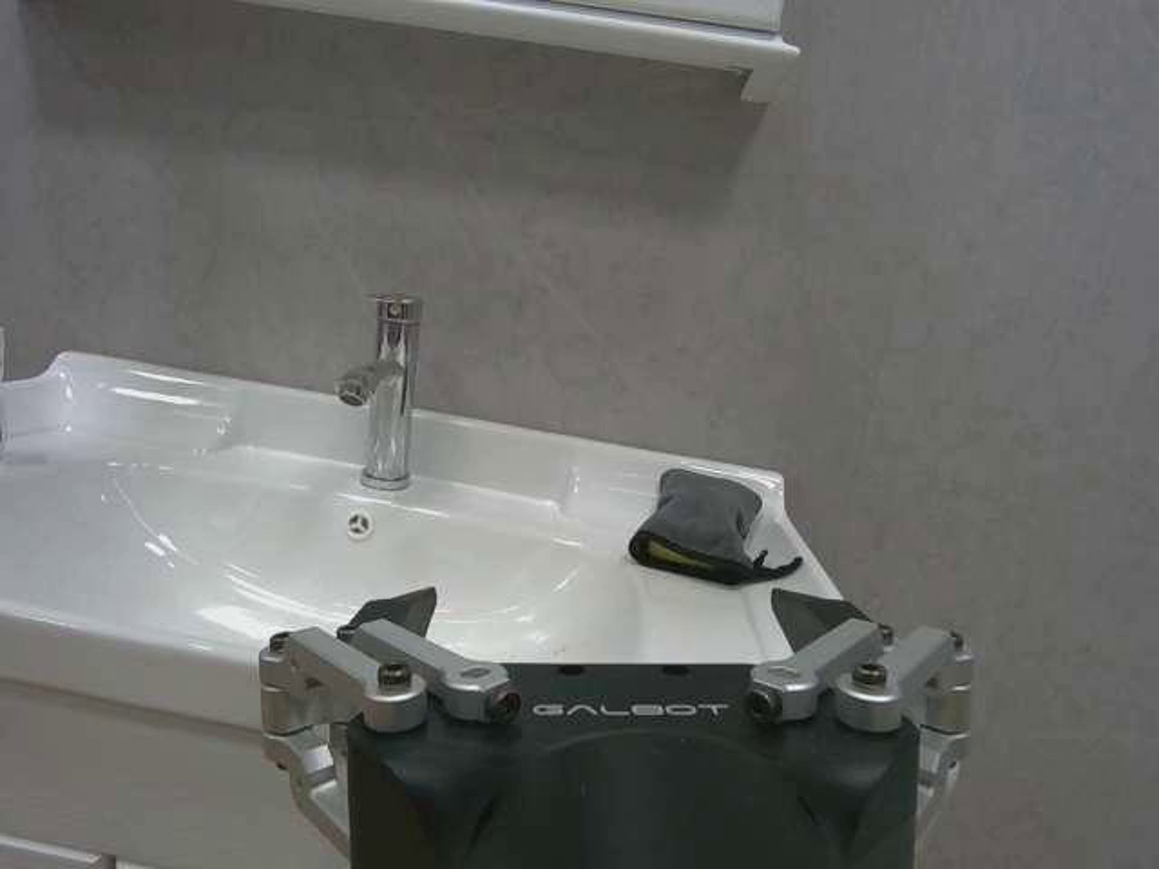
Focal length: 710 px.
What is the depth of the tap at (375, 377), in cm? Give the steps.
Actual size: about 19.2 cm
Endpoints: (368, 486), (382, 295)
Size in pixels = sqrt((382 - 368)^2 + (486 - 295)^2) = 192 px
Depth = focal length * actual size / size in pixels = 710 * 19.2 / 192 = 71.0 cm
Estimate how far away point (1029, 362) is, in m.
0.712
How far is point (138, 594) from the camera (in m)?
0.594
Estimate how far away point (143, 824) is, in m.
0.348
